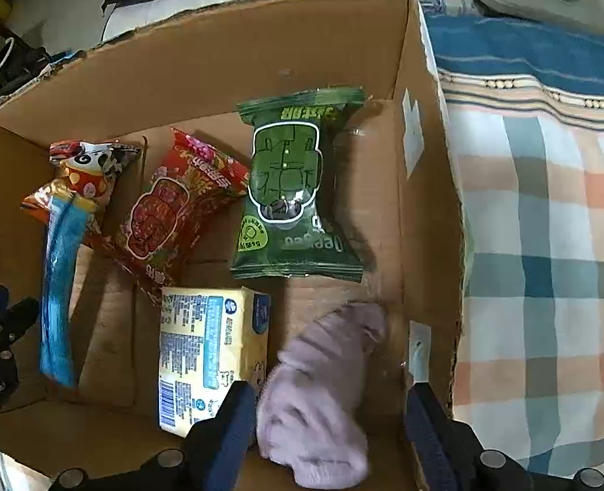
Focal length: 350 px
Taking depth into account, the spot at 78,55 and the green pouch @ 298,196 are 7.1 in apart.
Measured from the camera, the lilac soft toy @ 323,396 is 6.2 in away.
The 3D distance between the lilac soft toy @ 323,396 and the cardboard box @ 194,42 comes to 8.3 in.
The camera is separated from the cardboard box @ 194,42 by 7.1 in.
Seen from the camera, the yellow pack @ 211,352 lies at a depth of 7.1 in.
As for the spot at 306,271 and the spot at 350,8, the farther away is the spot at 306,271.
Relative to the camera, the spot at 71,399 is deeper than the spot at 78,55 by 2.9 in.
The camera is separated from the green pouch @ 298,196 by 7.5 in.
